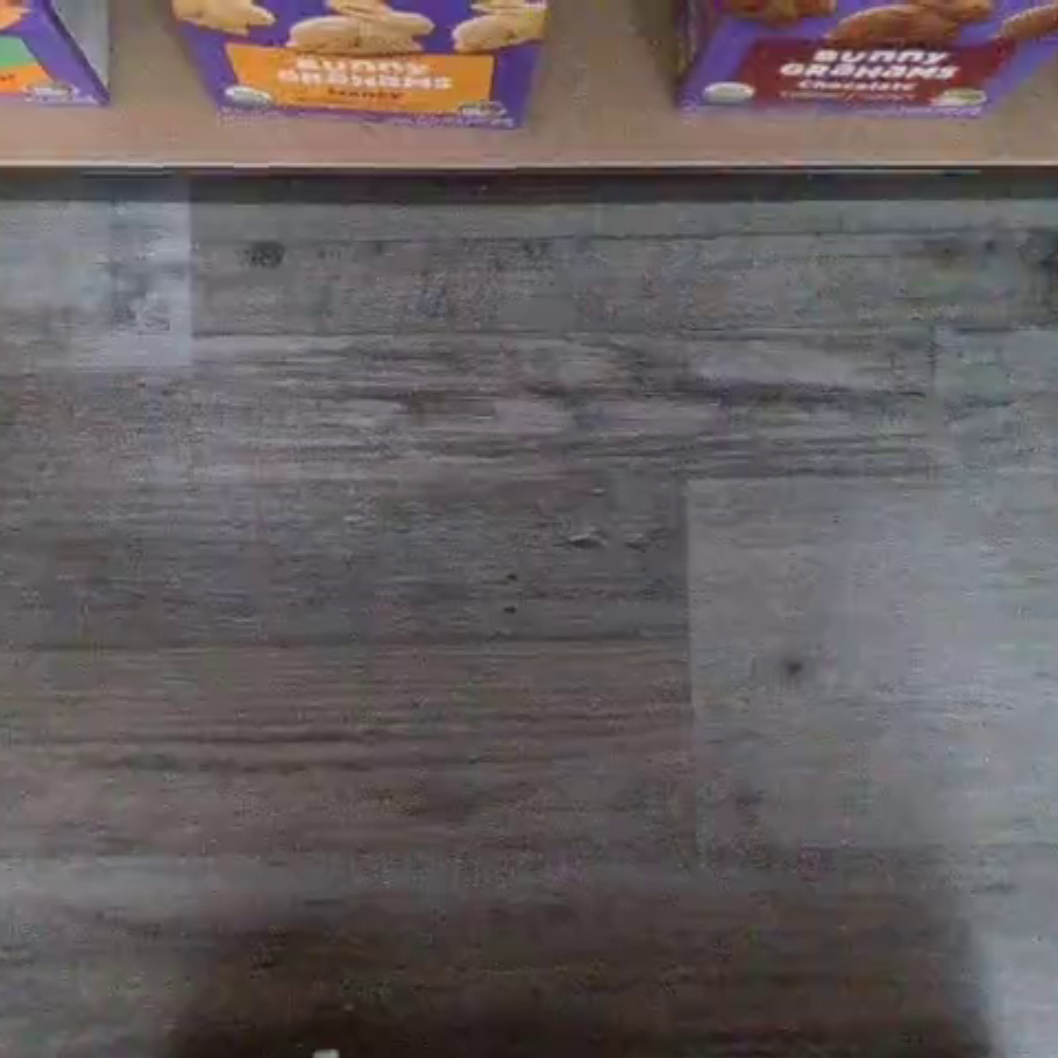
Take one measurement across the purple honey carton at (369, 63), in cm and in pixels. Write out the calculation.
True span ≈ 13.8 cm
Opposite edges: (197, 63), (536, 63)
Apparent span = 536 - 197 = 339 px
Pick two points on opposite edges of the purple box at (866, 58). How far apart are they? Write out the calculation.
True span ≈ 14.5 cm
Opposite edges: (684, 58), (1052, 58)
Apparent span = 1052 - 684 = 368 px
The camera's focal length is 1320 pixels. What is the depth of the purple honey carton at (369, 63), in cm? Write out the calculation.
Depth = focal length * true span / apparent span = 1320 * 13.8 / 339 = 53.7 cm
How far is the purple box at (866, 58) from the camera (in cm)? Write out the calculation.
Depth = focal length * true span / apparent span = 1320 * 14.5 / 368 = 52.0 cm
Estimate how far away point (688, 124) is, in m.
0.606
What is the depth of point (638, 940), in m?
0.661
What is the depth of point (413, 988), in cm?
66.0
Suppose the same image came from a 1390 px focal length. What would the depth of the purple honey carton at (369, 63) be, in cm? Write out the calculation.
Depth = focal length * true span / apparent span = 1390 * 13.8 / 339 = 56.6 cm
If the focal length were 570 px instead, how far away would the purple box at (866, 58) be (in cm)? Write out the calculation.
Depth = focal length * true span / apparent span = 570 * 14.5 / 368 = 22.5 cm
